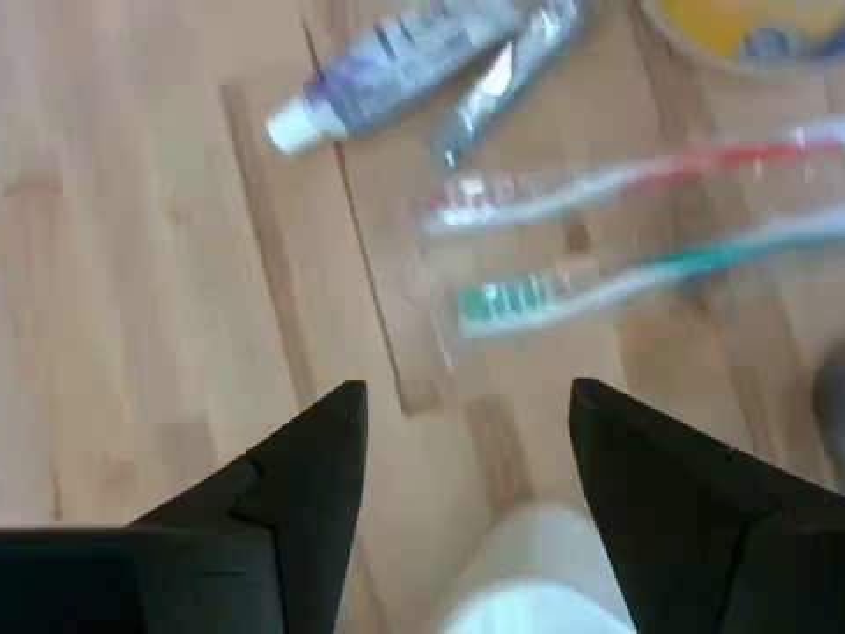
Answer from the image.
Is the green-handled toothbrush at (694, 265) closer to the image's right edge than to its left edge? -> yes
Sorting detections by x ascending, would the red-handled toothbrush at (668, 171) come before or after an object sitting exactly at the image centre? -> after
